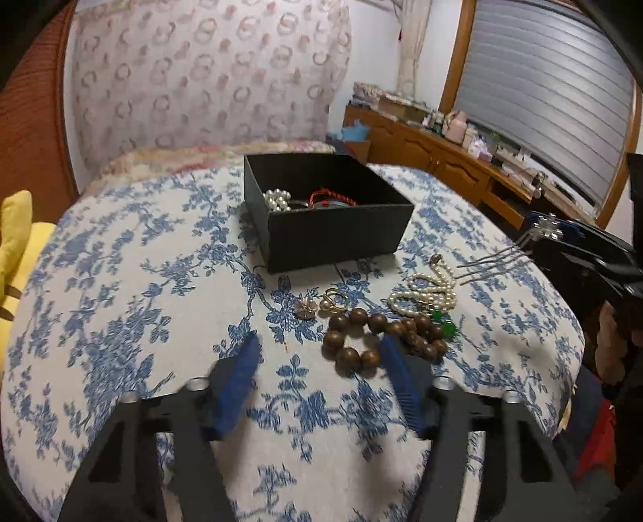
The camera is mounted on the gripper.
Given the surface at column 266, row 179 and the surface at column 309, row 65, the farther one from the lens is the surface at column 309, row 65.
Measured from the camera, the surface at column 220, row 160 is 1.05 m away.
In this photo, of the surface at column 457, row 376 and the surface at column 134, row 145, the more distant one is the surface at column 134, row 145.
The surface at column 492, row 128 lies at a distance from the surface at column 134, row 145 of about 2.72 m.
